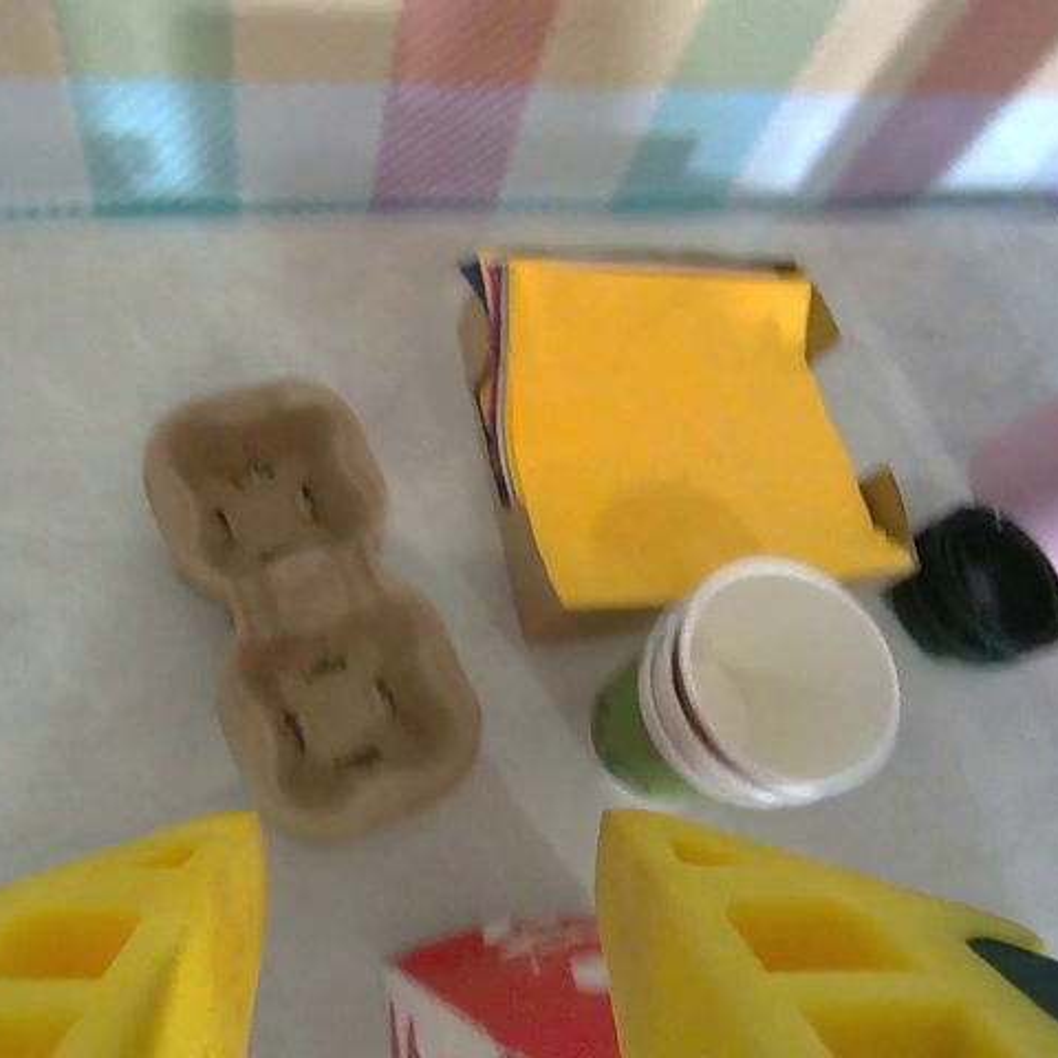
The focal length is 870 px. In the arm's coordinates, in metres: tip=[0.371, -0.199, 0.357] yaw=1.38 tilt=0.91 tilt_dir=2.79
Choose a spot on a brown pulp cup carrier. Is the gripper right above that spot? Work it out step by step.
Brown pulp cup carrier: at (344, 704)
Spot straight below the gripper: (281, 922)
Offset right in the picture ≈ 0.023 m
Offset up in the picture ≈ 0.095 m
Picture right, in the arm's axes = (cos(yaw), sin(yaw)) = (cos(1.38), sin(1.38)) = (0.190, 0.982)
Picture up, in the arm's axes = (-sin(yaw), cos(yaw)) = (-0.982, 0.190)
Move = offset right * picture right + offset up * picture up = 0.023 * (0.190, 0.982) + 0.095 * (-0.982, 0.190) = (-0.089, 0.041) m
New position = tip + move = (0.371, -0.199) + (-0.089, 0.041) = (0.282, -0.158) m
Distance to move = sqrt((-0.089)^2 + 0.041^2) = 0.098 m
Lined up (within 0.02 m)? 0.098 >= 0.02, so no
